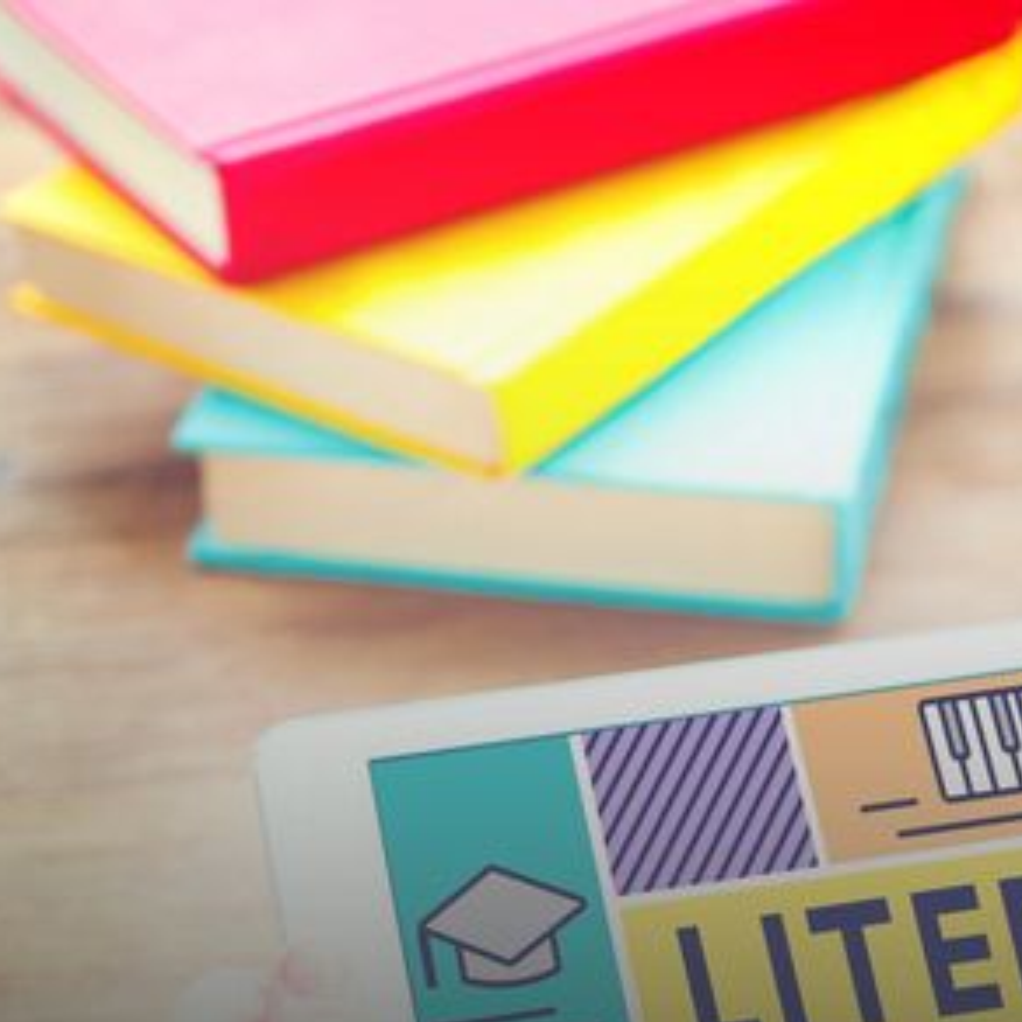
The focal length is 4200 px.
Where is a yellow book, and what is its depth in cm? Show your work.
Pixel: (516, 274)
Opposite edges: (26, 309), (1020, 106)
Span in pixels = sqrt((1020 - 26)^2 + (309 - 106)^2) = 1015 px
Physical span ≈ 21.8 cm
Depth = focal length * physical span / span in pixels = 4200 * 21.8 / 1015 = 90.2 cm
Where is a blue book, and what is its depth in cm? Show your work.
Pixel: (628, 481)
Opposite edges: (194, 558), (901, 404)
Span in pixels = sqrt((901 - 194)^2 + (558 - 404)^2) = 724 px
Physical span ≈ 15.7 cm
Depth = focal length * physical span / span in pixels = 4200 * 15.7 / 724 = 91.1 cm
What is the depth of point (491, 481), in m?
0.901
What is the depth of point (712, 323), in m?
0.913
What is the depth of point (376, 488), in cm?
90.8
